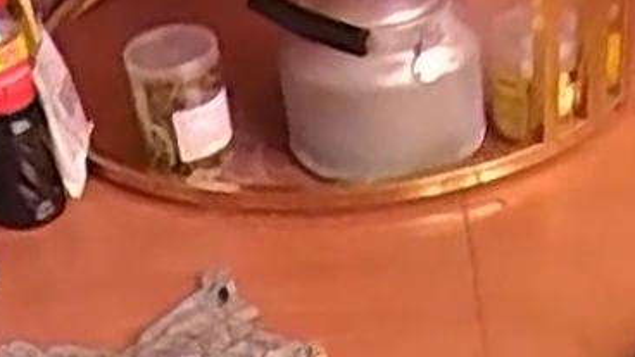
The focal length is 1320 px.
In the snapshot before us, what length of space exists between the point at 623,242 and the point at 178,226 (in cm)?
42.7

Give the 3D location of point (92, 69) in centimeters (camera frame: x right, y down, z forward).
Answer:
(-23.7, -11.4, 139.3)

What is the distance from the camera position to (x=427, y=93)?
4.071 ft

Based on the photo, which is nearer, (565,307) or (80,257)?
(565,307)

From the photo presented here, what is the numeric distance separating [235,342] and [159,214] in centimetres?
23.0

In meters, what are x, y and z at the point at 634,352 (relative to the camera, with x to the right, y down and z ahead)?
(0.256, 0.141, 1.059)

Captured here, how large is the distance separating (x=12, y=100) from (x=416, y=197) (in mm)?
395

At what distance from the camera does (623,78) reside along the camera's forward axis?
4.384 ft

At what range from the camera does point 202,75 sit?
128.7 cm

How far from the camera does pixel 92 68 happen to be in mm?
1393

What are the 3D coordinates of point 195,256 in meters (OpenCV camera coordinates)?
(-0.117, 0.075, 1.262)

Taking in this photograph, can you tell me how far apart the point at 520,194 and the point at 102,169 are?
42.8 cm

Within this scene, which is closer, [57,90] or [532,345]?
[532,345]

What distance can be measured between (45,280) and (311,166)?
0.946 ft

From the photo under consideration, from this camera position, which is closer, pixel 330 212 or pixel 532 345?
pixel 532 345

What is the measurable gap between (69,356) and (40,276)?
6.74 inches

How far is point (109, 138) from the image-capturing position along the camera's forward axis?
136.2 cm

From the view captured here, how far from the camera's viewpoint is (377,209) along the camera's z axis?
1.264m

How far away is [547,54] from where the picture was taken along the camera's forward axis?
1256mm

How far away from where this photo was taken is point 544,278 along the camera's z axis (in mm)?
1172

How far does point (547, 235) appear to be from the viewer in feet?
3.976
